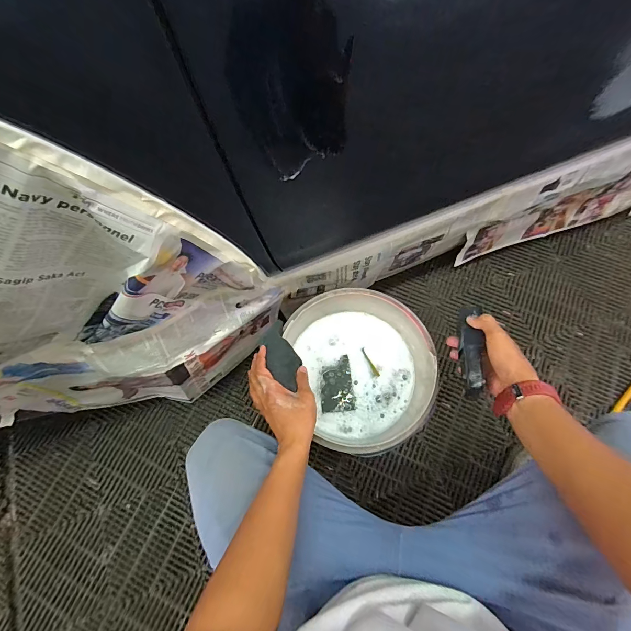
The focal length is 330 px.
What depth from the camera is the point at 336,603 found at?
0.38 meters

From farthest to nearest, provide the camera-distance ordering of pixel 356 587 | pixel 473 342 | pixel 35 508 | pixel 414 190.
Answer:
pixel 35 508 > pixel 414 190 > pixel 473 342 > pixel 356 587

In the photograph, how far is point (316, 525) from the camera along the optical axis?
0.48 meters

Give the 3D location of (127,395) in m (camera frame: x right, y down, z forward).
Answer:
(-0.399, 0.169, 0.691)

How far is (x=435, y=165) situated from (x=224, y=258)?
363 millimetres

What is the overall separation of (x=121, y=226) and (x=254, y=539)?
386mm

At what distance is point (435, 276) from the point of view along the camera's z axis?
97.5 cm

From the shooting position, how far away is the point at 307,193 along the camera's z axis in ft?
1.36

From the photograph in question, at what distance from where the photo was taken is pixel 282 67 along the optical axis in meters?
0.25

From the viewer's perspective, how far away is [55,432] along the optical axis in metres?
0.86

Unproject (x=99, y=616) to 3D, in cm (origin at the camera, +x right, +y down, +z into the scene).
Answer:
(-48.2, 67.1, 72.7)

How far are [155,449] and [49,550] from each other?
12.17 inches

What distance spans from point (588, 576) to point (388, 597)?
0.23 metres

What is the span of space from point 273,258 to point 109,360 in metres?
0.31

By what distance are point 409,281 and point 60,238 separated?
83.2 centimetres

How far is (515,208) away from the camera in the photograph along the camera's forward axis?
695 millimetres

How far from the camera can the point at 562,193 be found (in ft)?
2.32

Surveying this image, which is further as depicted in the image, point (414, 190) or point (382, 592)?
point (414, 190)

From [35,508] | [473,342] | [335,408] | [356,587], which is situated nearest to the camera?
[356,587]

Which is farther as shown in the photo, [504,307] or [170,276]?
[504,307]

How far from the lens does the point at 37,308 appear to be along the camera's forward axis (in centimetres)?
35.2

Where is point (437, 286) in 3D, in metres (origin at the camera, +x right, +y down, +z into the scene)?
(0.364, -0.085, 0.970)

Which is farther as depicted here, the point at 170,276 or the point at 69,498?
the point at 69,498
